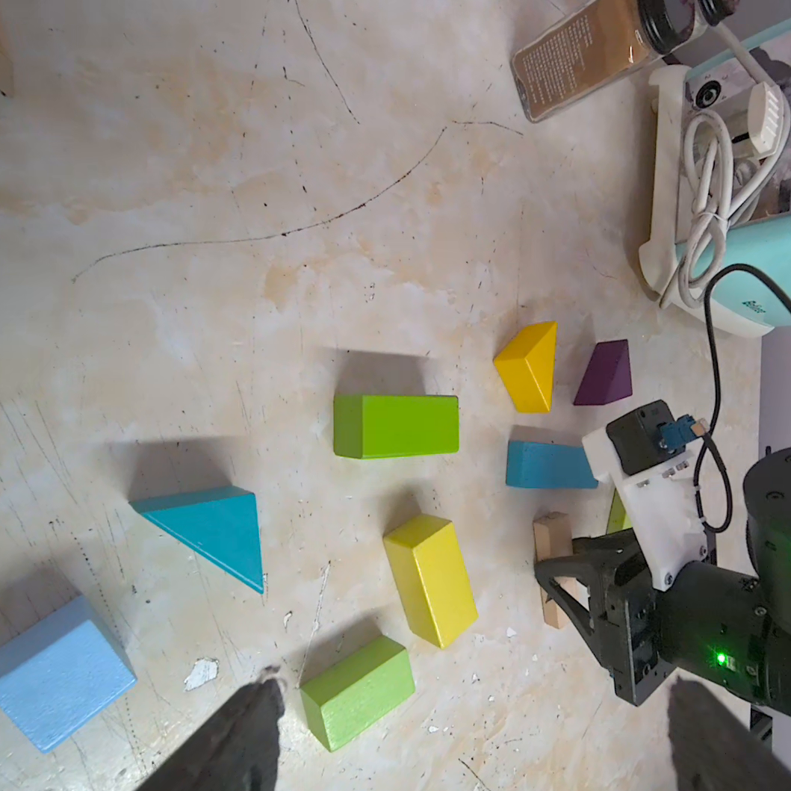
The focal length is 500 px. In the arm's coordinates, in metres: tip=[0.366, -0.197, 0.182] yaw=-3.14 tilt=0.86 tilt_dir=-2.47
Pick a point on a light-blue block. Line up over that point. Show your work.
Light-blue block: pixel (58, 674)
Spot straight below the gripper: (230, 573)
Offset right in the image ≈ -0.053 m
Offset up in the image ≈ -0.022 m
Image right, in the arm's axes = (cos(yaw), sin(yaw)) = (cos(-3.14), sin(-3.14)) = (-1.000, -0.002)
Image up, in the arm's axes = (-sin(yaw), cos(yaw)) = (0.002, -1.000)
Move = offset right * image right + offset up * image up = -0.053 * (-1.000, -0.002) + (-0.022) * (0.002, -1.000) = (0.053, 0.022) m
Goal = tip + move = (0.366, -0.197) + (0.053, 0.022) = (0.419, -0.175) m
Distance to move = sqrt(0.053^2 + 0.022^2) = 0.057 m
Lined up to begin with (within 0.02 m)? 0.057 >= 0.02, so no
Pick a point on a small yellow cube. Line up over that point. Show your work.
Small yellow cube: pixel (422, 546)
Spot straight below the gripper: (230, 573)
Offset right in the image ≈ 0.095 m
Offset up in the image ≈ -0.002 m
Image right, in the arm's axes = (cos(yaw), sin(yaw)) = (cos(-3.14), sin(-3.14)) = (-1.000, -0.002)
Image up, in the arm's axes = (-sin(yaw), cos(yaw)) = (0.002, -1.000)
Move = offset right * image right + offset up * image up = 0.095 * (-1.000, -0.002) + (-0.002) * (0.002, -1.000) = (-0.095, 0.002) m
Goal = tip + move = (0.366, -0.197) + (-0.095, 0.002) = (0.271, -0.195) m
Distance to move = sqrt((-0.095)^2 + 0.002^2) = 0.095 m
Lined up to begin with (within 0.02 m)? 0.095 >= 0.02, so no
